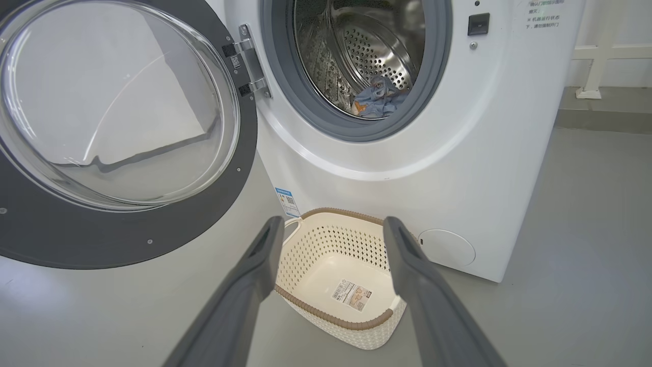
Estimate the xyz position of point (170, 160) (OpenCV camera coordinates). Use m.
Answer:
(-0.251, -0.034, 0.406)

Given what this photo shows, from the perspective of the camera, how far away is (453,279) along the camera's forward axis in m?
0.493

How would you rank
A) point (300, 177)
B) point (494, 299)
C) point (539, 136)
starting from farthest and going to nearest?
point (300, 177) → point (494, 299) → point (539, 136)

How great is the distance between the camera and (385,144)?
0.436 meters

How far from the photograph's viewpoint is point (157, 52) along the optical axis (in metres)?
0.363

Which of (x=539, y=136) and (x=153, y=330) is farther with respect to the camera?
(x=153, y=330)

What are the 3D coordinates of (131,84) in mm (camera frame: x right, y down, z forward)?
(-276, -139, 349)

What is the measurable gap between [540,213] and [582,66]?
62.9 cm

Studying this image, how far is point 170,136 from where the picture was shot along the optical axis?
1.323 feet

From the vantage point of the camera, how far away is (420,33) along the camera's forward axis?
0.596 metres

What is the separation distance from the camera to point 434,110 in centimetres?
35.4

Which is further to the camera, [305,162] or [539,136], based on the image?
[305,162]

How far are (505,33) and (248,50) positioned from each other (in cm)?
40.2

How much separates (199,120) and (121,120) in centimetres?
11.3

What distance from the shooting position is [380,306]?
0.483 metres

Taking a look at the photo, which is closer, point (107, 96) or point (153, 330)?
point (107, 96)

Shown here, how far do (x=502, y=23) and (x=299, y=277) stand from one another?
55.1cm

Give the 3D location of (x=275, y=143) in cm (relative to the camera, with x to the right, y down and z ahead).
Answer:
(-11.3, -8.8, 57.8)

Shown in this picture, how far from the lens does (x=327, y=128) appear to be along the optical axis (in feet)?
1.611

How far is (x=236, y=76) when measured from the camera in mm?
461

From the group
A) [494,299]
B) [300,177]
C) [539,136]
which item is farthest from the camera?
[300,177]

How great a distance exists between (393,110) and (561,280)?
45.3 centimetres

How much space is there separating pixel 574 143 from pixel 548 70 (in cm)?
79.9
